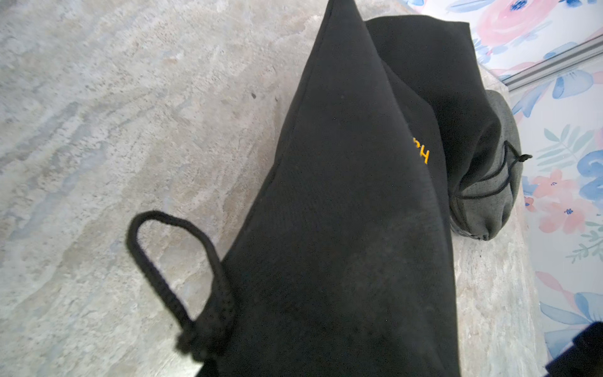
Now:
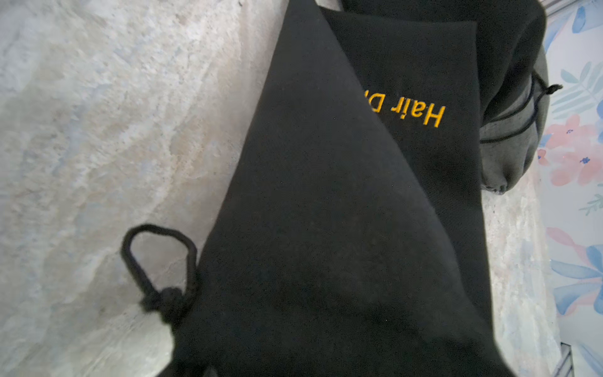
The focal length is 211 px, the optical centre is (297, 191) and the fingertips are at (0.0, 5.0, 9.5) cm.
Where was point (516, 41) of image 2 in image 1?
[478, 137]
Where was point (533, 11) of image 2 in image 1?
[489, 119]
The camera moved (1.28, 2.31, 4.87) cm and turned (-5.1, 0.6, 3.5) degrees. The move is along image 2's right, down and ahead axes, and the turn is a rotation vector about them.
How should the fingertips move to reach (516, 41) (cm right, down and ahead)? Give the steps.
In image 1: (478, 137)
Lens distortion: small, but non-square pixels can throw off triangulation
Estimated depth: about 14.5 cm
Right of the camera: about 15.1 cm
Down from the camera: about -9.7 cm
From the fingertips = (right, down, depth) - fingertips = (15.1, -9.7, 14.5) - (0.0, 5.0, 9.5) = (15.1, -14.7, 5.0) cm
Between the fingers? no
